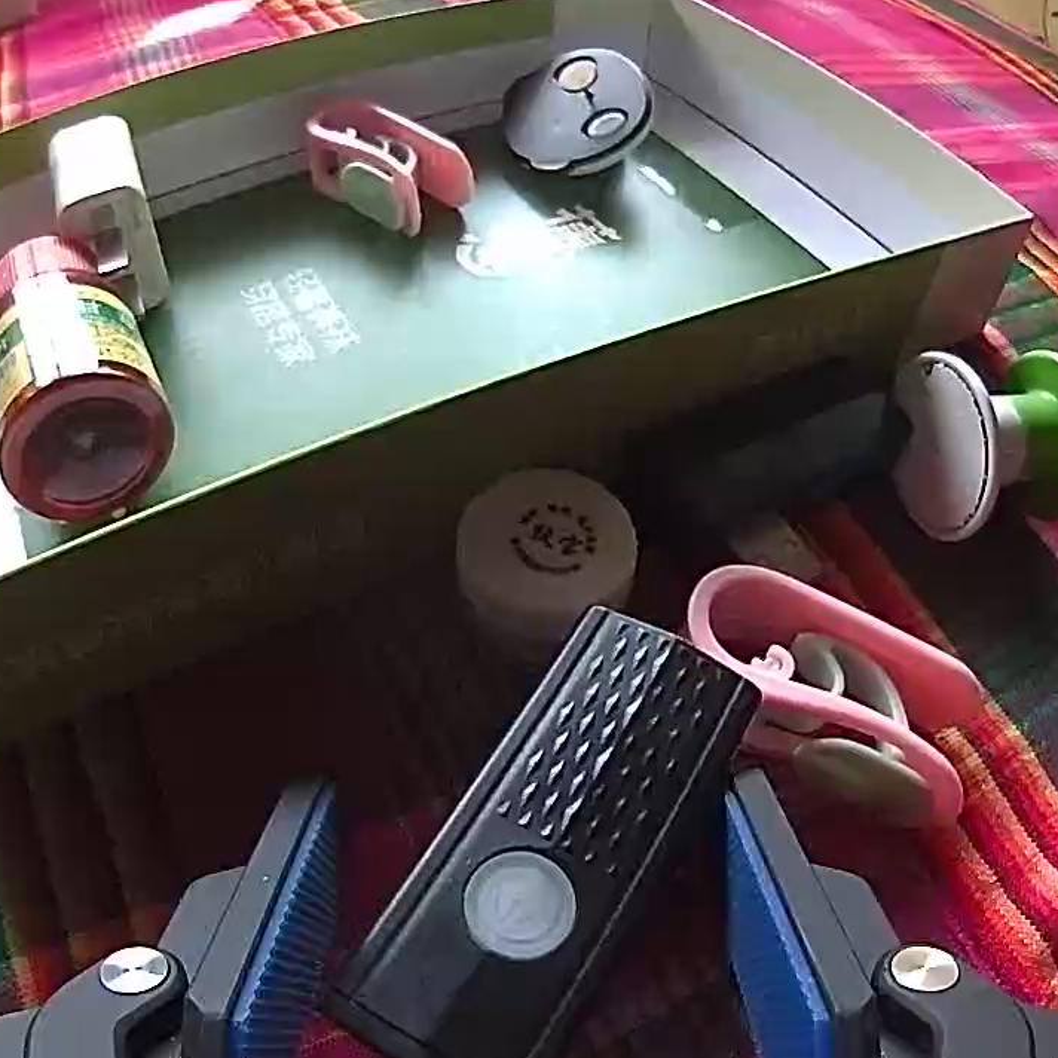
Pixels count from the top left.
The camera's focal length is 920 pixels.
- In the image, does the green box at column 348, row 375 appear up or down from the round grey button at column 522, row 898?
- Up
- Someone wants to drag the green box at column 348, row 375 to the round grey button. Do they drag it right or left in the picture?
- Right
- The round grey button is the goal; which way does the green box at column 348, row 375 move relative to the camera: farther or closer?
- Closer
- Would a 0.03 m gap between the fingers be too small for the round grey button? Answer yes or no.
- No
